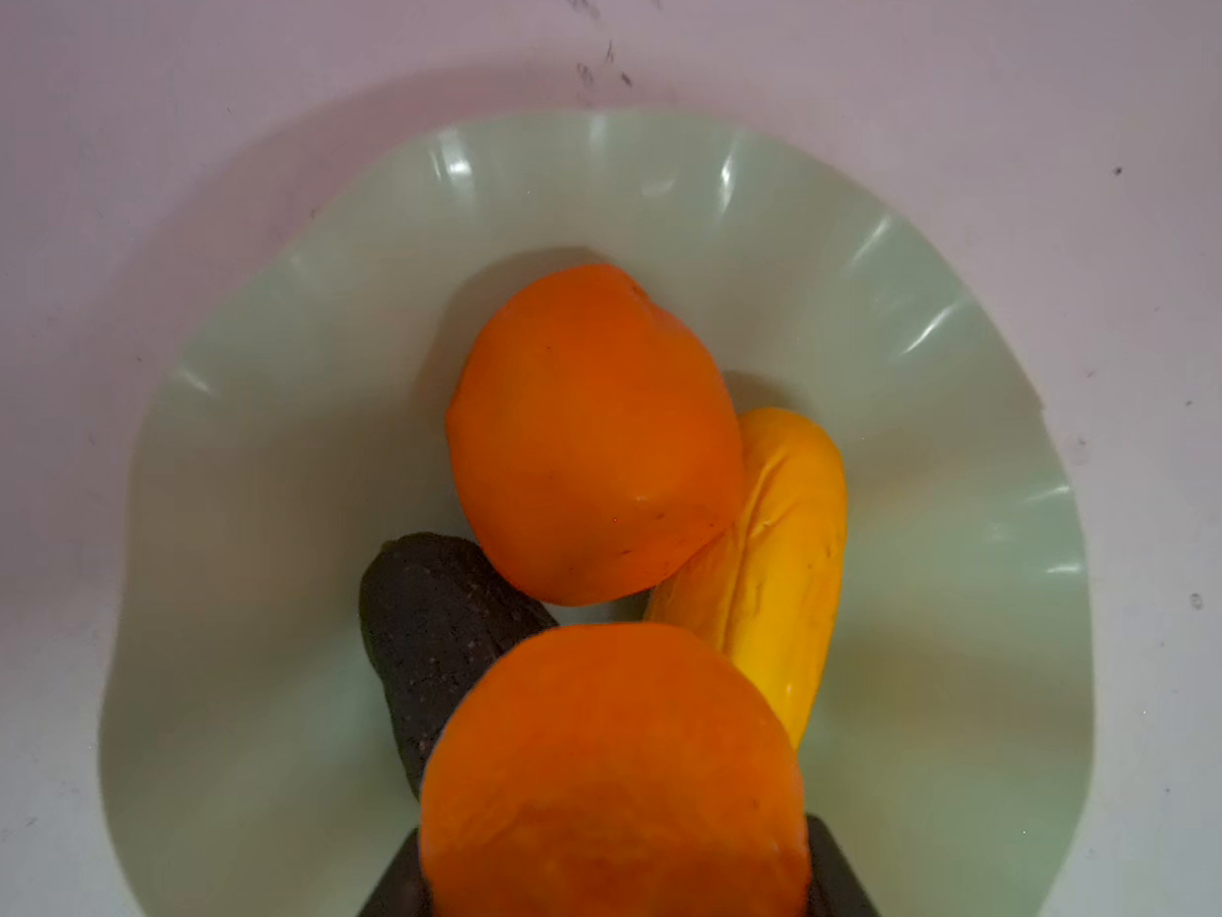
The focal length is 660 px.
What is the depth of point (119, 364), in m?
0.190
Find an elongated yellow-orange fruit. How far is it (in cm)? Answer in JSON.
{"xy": [759, 588], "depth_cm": 16.7}
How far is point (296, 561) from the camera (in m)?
0.156
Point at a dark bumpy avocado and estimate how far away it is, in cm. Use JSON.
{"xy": [443, 616], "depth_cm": 15.5}
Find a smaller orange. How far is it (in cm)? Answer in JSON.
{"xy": [595, 443], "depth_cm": 13.8}
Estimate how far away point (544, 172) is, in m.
0.161
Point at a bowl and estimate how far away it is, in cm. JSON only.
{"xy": [292, 447], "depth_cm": 15.2}
